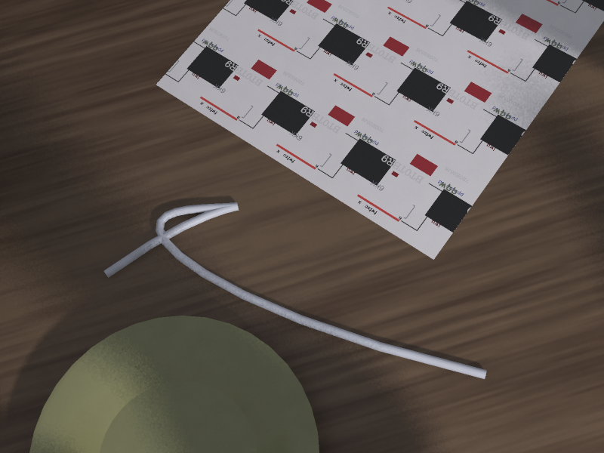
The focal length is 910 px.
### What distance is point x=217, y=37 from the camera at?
The depth is 589 mm.

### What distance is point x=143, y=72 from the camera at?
583 mm or so.

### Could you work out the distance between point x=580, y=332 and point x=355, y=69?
Just about 211 mm.

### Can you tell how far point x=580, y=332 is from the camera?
Approximately 497 mm.

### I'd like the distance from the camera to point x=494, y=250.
519 mm from the camera.

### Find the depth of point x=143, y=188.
About 551 mm.

